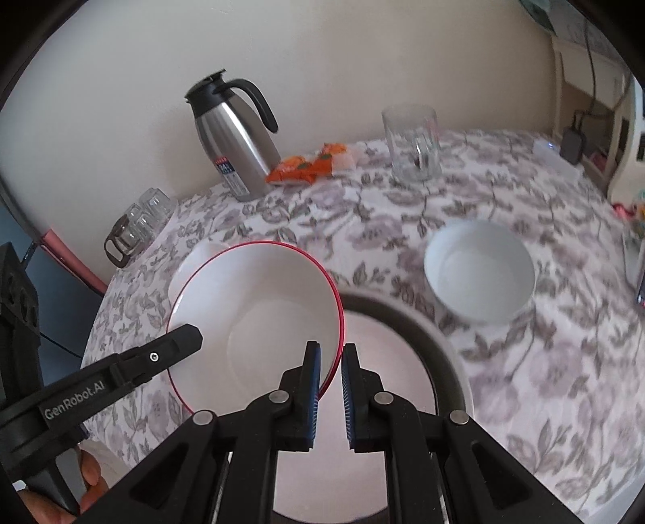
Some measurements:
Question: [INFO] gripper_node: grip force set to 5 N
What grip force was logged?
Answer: 5 N

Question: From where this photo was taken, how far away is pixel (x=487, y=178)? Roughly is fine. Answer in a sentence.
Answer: The camera is separated from pixel (x=487, y=178) by 31 cm.

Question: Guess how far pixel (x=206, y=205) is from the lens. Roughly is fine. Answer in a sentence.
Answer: Relative to the camera, pixel (x=206, y=205) sits at a depth of 55 cm.

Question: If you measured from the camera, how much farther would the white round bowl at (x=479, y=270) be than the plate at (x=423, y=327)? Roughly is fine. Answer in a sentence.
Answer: The camera's distance to the white round bowl at (x=479, y=270) is greater than its distance to the plate at (x=423, y=327) by 5 cm.

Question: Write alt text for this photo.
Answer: A black robotic gripper holds a red-rimmed white bowl over a table with a patterned cloth, with a metal jug and glassware behind.

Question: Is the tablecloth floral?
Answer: Yes, the tablecloth has a floral pattern.

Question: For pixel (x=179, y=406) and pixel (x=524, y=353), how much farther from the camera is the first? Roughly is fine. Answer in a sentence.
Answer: The camera's distance to pixel (x=179, y=406) is greater than its distance to pixel (x=524, y=353) by 9 cm.

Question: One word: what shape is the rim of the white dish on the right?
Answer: Round

